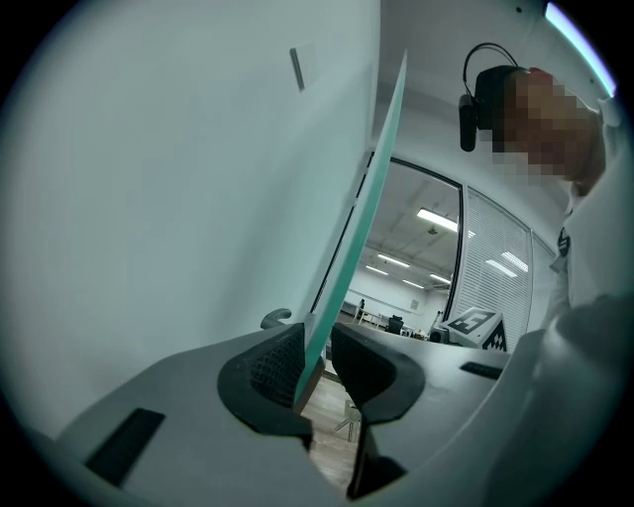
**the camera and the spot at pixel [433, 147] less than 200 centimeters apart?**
Yes

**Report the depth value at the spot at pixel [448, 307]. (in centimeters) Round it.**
81 centimeters

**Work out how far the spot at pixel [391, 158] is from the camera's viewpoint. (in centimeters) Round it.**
114 centimeters

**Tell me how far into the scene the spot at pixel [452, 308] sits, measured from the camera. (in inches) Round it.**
31 inches

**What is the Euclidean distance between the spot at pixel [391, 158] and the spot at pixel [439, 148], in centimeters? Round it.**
60 centimeters

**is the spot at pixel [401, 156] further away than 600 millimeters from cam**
Yes

